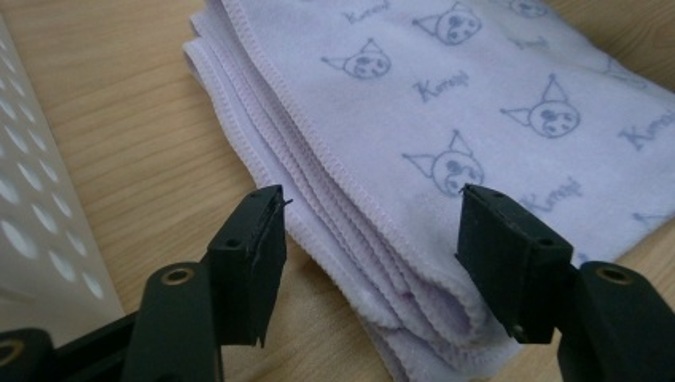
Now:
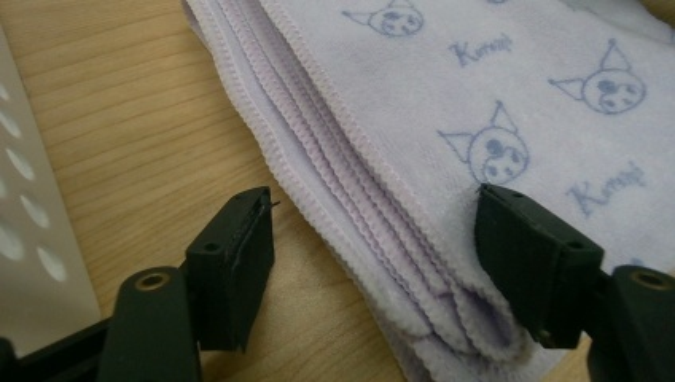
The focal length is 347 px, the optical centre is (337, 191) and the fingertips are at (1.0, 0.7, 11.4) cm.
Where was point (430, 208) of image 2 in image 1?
[394, 217]
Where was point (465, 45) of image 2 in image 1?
[427, 83]
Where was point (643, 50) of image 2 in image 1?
[579, 82]
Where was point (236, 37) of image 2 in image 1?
[232, 85]
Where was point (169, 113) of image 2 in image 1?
[177, 152]
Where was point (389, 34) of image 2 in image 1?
[360, 76]
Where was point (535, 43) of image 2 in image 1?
[488, 79]
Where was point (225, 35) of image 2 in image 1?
[222, 84]
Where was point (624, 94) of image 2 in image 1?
[563, 121]
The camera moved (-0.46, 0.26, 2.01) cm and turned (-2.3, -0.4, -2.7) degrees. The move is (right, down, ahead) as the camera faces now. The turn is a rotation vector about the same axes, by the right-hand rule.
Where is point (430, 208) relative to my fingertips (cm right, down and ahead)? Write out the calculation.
Match in image 1: (394, 217)
Lens distortion: small
With the camera's turn undone = (394, 217) rotated by (2.3, 0.4, 2.7) degrees = (395, 206)
Disparity in x = 395 - 430 = -35 px
Pixels from centre = 395 - 337 = 58 px
Depth = (focal length * move right - pixels from centre * move ahead) / disparity = (347 * (-0.46) - 58 * 2.01) / (-35) = (-159.62 - 116.58) / (-35) = -276.2 / (-35) = 7.9 cm
Right of the camera = (x - centre x) * depth / focal length = (430 - 337) * 7.9 / 347 = 2.1 cm
Down from the camera = (y - centre y) * depth / focal length = (208 - 191) * 7.9 / 347 = 0.4 cm
From the fingertips = (right, down, depth) - fingertips = (2.1, 0.4, 7.9) - (1.0, 0.7, 11.4) = (1.1, -0.3, -3.5) cm
Between the fingers? maybe
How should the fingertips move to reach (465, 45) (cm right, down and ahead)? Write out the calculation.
Match in image 1: (427, 83)
Lens distortion: small
With the camera's turn undone = (427, 83) rotated by (2.3, 0.4, 2.7) degrees = (436, 72)
Disparity in x = 436 - 465 = -29 px
Pixels from centre = 436 - 337 = 99 px
Depth = (focal length * move right - pixels from centre * move ahead) / disparity = (347 * (-0.46) - 99 * 2.01) / (-29) = (-159.62 - 198.99) / (-29) = -358.61 / (-29) = 12.4 cm
Right of the camera = (x - centre x) * depth / focal length = (465 - 337) * 12.4 / 347 = 4.6 cm
Down from the camera = (y - centre y) * depth / focal length = (45 - 191) * 12.4 / 347 = -5.2 cm
From the fingertips = (right, down, depth) - fingertips = (4.6, -5.2, 12.4) - (1.0, 0.7, 11.4) = (3.6, -5.9, 1.0) cm
Between the fingers? no
